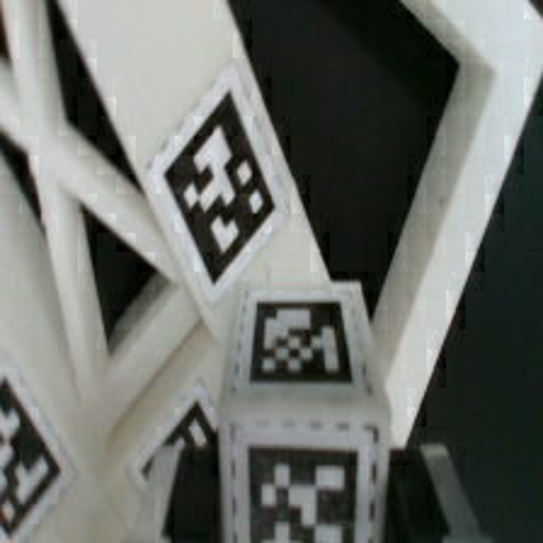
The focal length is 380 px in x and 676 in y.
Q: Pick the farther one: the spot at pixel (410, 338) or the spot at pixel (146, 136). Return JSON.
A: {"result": "spot at pixel (410, 338)"}
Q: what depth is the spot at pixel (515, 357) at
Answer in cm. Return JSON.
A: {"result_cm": 23}
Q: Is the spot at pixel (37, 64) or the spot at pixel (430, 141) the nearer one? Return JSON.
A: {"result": "spot at pixel (37, 64)"}
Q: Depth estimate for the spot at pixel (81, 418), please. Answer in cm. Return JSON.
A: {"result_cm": 16}
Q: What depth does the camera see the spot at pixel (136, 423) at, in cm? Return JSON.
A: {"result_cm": 16}
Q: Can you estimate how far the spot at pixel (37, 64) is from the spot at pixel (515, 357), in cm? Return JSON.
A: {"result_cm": 26}
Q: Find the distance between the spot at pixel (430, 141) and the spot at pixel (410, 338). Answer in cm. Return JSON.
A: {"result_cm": 6}
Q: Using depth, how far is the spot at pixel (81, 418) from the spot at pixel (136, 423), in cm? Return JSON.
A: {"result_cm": 2}
